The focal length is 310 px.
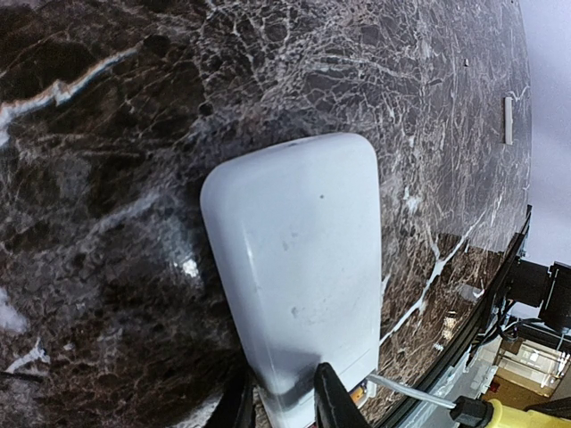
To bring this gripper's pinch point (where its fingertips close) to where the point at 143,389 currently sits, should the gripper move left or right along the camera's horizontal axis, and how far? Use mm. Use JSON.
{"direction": "left", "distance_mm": 43}

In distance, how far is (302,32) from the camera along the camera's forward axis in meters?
0.084

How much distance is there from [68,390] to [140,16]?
0.325 feet

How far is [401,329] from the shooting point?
16.4 cm

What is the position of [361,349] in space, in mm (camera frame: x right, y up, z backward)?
(32, -51, -107)

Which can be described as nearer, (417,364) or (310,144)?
(310,144)

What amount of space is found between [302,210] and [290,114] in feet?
0.107

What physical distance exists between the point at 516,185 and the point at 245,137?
1.307 ft

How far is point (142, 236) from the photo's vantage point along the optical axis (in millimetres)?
69

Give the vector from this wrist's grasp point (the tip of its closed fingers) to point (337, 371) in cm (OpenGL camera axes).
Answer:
(1.9, -0.3, -0.8)

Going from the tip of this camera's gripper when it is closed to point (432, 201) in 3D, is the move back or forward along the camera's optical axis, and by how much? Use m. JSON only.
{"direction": "forward", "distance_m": 0.062}

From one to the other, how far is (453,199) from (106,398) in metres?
0.205

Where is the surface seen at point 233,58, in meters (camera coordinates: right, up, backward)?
(-0.012, 0.042, -0.074)

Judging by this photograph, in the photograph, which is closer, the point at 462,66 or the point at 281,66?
the point at 281,66

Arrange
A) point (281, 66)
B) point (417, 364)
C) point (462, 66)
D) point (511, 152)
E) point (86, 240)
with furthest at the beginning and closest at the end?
point (511, 152) → point (417, 364) → point (462, 66) → point (281, 66) → point (86, 240)

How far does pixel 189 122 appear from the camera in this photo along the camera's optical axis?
0.071 metres

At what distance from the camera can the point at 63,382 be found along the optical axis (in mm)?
60

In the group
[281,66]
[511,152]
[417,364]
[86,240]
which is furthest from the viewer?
[511,152]

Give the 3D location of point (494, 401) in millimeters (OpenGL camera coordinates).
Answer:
(102, -88, -100)

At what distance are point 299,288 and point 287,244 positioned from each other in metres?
0.013

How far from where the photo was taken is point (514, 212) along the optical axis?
33.3 centimetres

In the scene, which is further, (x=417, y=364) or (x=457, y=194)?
(x=417, y=364)

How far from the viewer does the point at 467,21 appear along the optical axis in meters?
0.160

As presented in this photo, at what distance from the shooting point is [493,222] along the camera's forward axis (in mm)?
260

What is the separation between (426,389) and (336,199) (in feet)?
0.890

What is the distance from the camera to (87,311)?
0.063m

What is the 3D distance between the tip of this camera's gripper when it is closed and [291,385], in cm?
0.6
